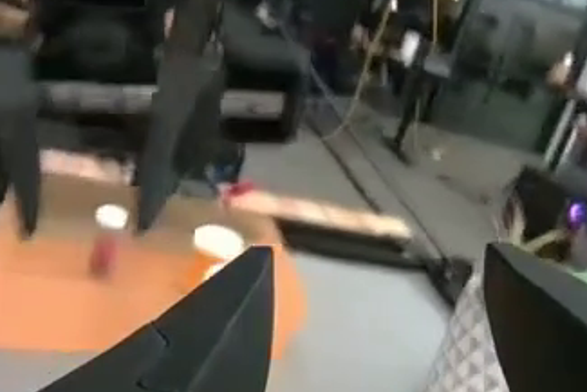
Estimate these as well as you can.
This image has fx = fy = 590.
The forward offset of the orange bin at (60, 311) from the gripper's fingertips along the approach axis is 26.4 centimeters.
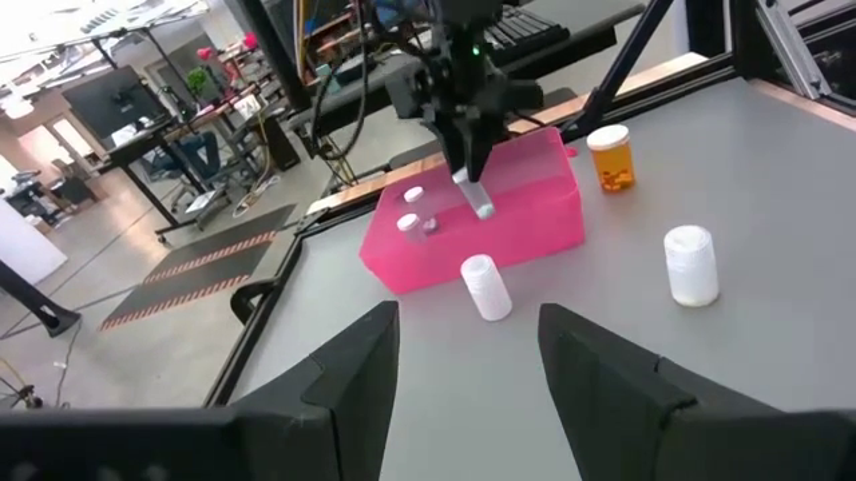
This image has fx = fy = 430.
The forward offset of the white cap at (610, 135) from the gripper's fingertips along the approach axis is 39.8 centimeters.
